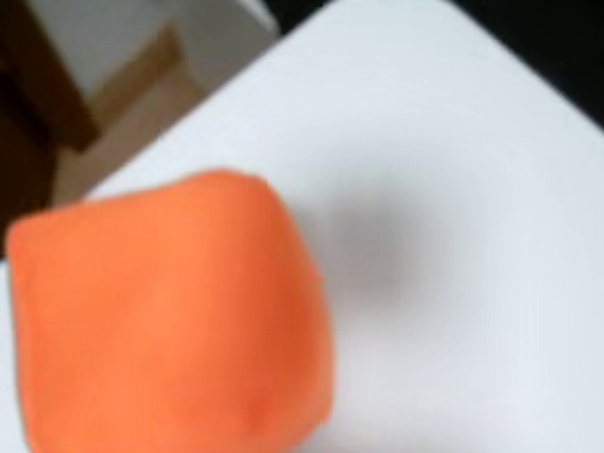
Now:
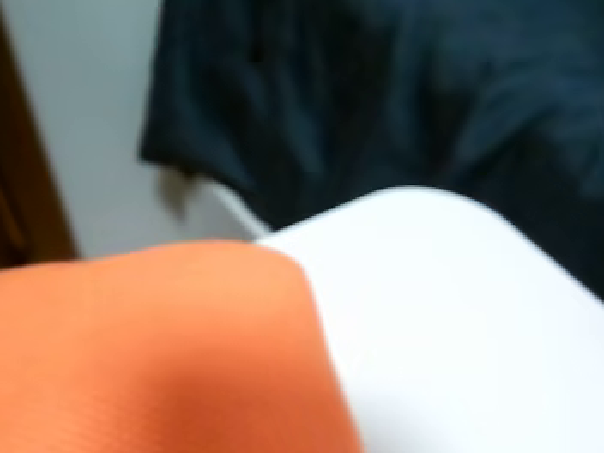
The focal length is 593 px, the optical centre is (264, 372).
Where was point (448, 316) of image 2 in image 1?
[418, 119]
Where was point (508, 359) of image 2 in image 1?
[471, 150]
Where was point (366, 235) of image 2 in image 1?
[339, 50]
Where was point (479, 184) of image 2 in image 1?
out of view
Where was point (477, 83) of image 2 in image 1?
out of view
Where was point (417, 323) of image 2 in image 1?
[392, 131]
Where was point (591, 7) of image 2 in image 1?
out of view
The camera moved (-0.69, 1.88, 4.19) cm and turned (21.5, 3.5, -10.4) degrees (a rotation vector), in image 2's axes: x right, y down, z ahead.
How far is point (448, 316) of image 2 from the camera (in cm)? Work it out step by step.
Match in image 1: (418, 119)
Lens distortion: small
Without the rotation = (418, 119) rotated by (-21.5, -3.5, 10.4) degrees = (390, 381)
Shift in y = 381 - 316 = 65 px
Pixels from centre = 381 - 372 = 9 px
Depth = (focal length * move down - pixels from centre * move ahead) / shift = (593 * 1.88 - 9 * 4.19) / 65 = (1114.84 - 37.71) / 65 = 1077.13 / 65 = 16.6 cm
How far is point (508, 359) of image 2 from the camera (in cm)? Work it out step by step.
Match in image 1: (471, 150)
Lens distortion: small
Without the rotation = (471, 150) rotated by (-21.5, -3.5, 10.4) degrees = (436, 417)
Shift in x = 436 - 508 = -72 px
Pixels from centre = 436 - 264 = 172 px
Depth = (focal length * move right - pixels from centre * move ahead) / shift = (593 * (-0.69) - 172 * 4.19) / (-72) = (-409.17 - 720.68) / (-72) = -1129.85 / (-72) = 15.7 cm
